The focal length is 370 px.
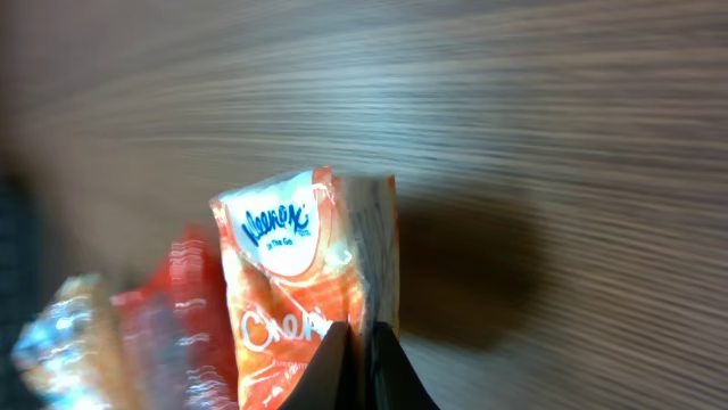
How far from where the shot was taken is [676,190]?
0.085 m

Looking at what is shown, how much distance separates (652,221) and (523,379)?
57 millimetres

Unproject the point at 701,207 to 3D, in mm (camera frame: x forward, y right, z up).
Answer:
(82, 77, -1)

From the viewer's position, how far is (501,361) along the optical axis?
11.3cm

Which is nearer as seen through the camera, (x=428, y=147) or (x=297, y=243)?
(x=297, y=243)

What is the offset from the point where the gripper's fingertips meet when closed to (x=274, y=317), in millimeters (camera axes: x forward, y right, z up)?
(12, -25, 2)

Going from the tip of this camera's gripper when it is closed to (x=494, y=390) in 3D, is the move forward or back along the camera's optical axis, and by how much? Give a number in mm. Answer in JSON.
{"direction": "forward", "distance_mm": 21}

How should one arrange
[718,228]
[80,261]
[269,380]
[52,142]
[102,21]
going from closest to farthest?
[718,228], [269,380], [102,21], [80,261], [52,142]

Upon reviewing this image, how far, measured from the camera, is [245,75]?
19.1 centimetres

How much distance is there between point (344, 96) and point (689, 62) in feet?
0.344

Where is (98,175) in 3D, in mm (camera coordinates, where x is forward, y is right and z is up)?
(360, -258, 27)

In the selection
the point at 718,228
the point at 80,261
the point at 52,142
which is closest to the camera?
the point at 718,228

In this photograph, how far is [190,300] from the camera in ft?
0.541

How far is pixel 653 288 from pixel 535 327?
0.031 m

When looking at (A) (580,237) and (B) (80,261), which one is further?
(B) (80,261)

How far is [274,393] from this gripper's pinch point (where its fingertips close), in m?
0.036

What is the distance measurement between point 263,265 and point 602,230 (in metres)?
0.092

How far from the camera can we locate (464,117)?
117 mm

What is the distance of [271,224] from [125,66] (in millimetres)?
282

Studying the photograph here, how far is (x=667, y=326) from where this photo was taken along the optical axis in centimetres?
8.7

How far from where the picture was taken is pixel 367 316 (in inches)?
3.36

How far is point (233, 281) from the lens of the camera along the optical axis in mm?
115

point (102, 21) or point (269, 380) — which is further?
point (102, 21)

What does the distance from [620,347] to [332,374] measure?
77 millimetres

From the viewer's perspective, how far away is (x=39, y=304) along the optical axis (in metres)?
0.475

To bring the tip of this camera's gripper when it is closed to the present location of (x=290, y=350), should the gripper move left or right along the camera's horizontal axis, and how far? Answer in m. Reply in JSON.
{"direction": "left", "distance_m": 0.020}

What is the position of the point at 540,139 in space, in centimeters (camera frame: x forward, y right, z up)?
(10.3, 5.0, 1.8)
